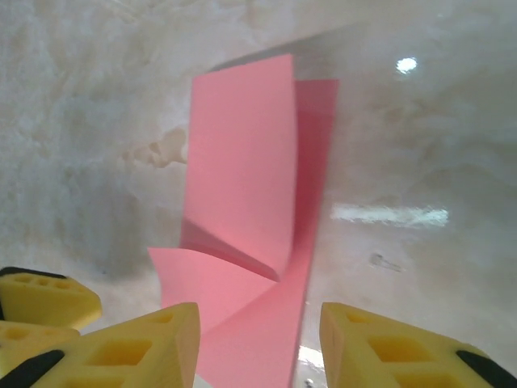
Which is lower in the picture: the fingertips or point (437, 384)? point (437, 384)
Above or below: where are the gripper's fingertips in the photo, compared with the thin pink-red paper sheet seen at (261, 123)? below
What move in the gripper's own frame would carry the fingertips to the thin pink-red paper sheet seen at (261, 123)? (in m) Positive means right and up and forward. 0.001, 0.032, 0.112
